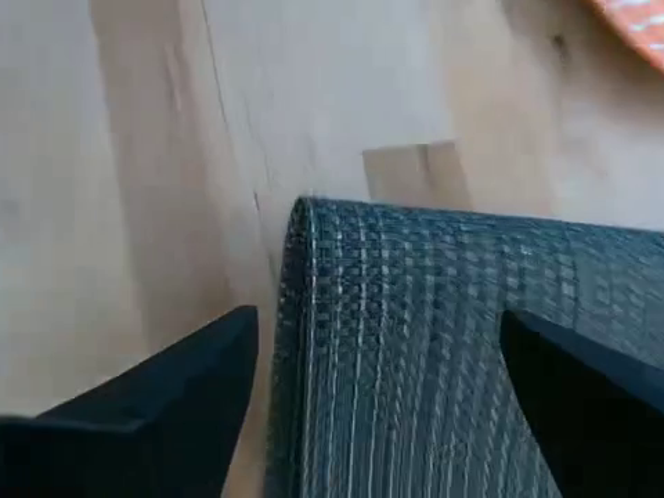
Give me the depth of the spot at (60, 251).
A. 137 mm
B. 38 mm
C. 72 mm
A

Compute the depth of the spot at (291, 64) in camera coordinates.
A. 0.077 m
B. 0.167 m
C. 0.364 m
B

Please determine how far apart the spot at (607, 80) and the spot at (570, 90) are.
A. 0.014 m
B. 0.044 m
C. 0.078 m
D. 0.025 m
D

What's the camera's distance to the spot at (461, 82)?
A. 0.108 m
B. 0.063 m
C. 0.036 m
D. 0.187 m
D

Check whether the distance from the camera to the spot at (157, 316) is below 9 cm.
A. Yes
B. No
B

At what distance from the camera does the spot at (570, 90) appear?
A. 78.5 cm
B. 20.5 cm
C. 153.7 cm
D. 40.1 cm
B

